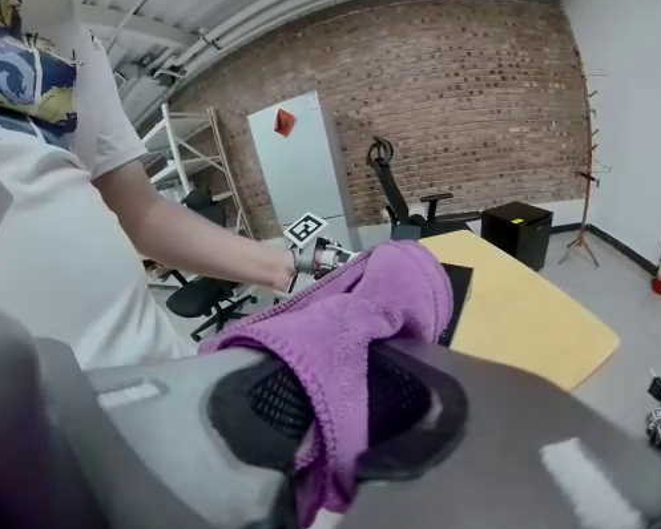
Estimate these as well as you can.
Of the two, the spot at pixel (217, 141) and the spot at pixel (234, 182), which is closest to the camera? Closer: the spot at pixel (217, 141)
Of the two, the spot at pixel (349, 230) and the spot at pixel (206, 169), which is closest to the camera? Closer: the spot at pixel (349, 230)
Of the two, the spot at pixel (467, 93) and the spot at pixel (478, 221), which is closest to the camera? Closer: the spot at pixel (467, 93)
